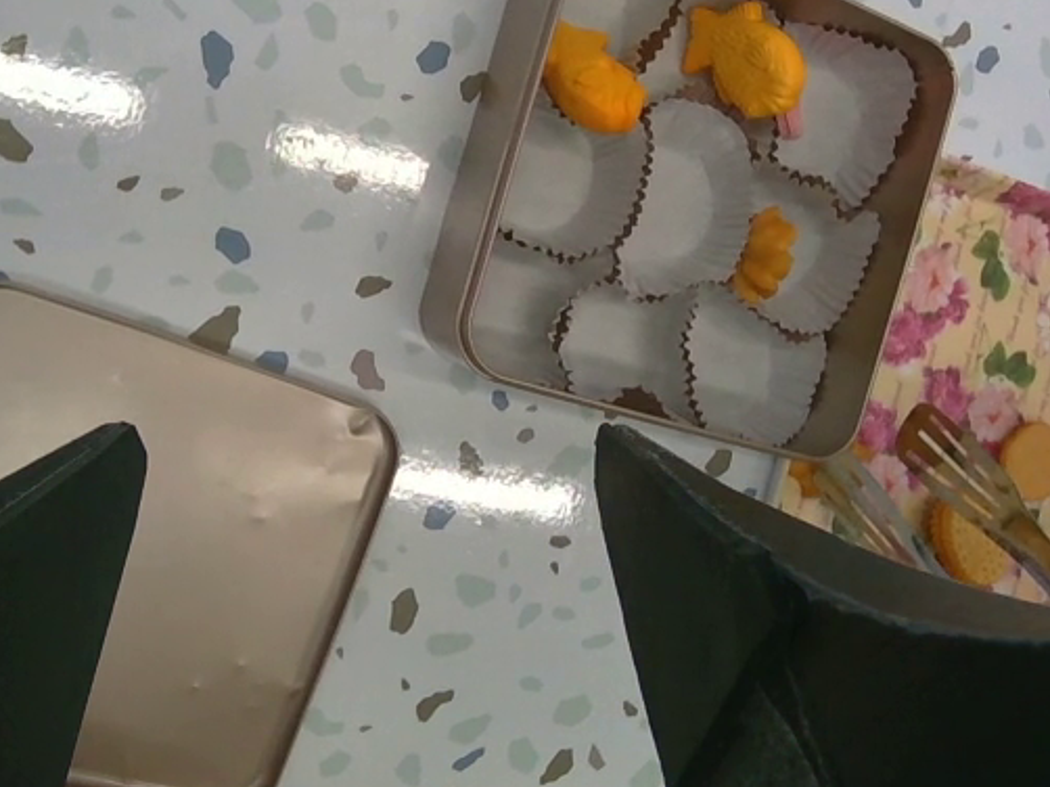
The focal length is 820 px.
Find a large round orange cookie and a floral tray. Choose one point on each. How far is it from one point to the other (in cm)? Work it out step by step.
Large round orange cookie: at (971, 559), depth ~ 40.0 cm
Floral tray: at (975, 342), depth ~ 41.9 cm
Offset across the image ~ 10.8 cm
Depth offset = 41.9 - 40.0 = 1.9 cm
Distance = sqrt(offset across the image**2 + depth offset**2) = sqrt(10.8**2 + 1.9**2) = 11.0 cm
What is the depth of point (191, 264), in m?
0.323
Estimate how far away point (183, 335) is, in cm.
32.5
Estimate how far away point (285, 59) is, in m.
0.326
